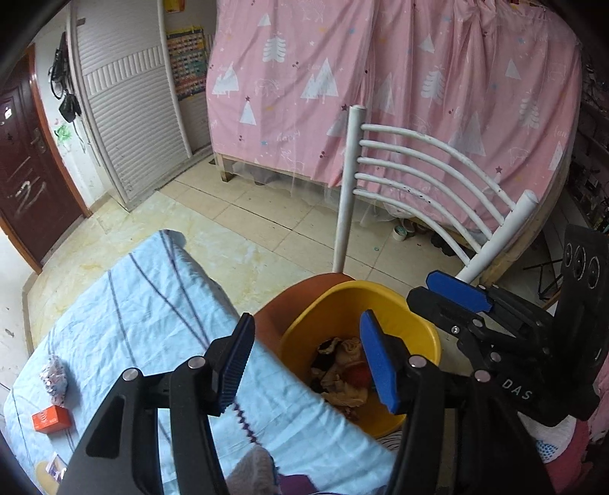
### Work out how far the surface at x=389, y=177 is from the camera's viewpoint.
Roughly 105.0cm

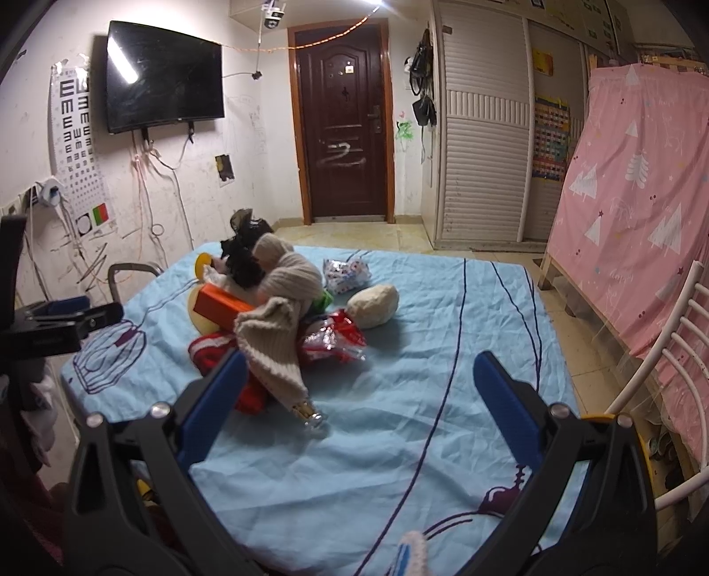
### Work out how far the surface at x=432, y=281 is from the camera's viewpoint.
Roughly 33.7cm

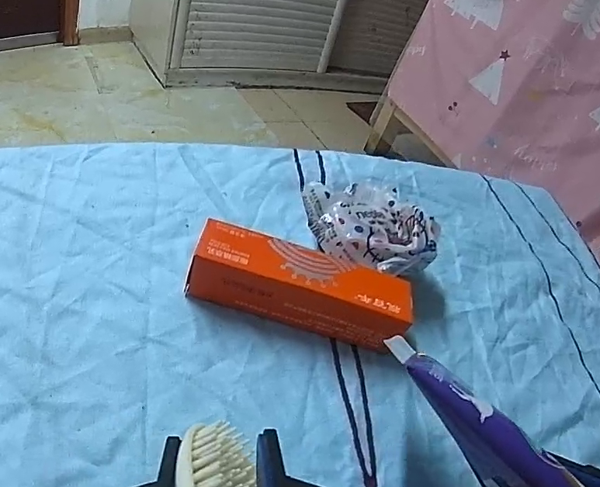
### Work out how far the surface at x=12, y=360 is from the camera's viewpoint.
Roughly 14.5cm

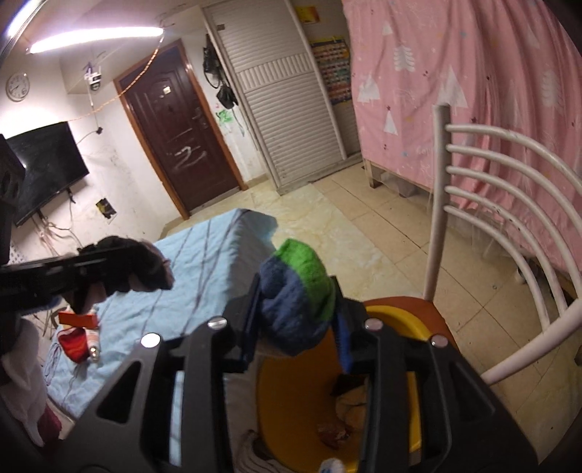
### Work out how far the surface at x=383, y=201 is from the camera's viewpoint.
Roughly 153.4cm

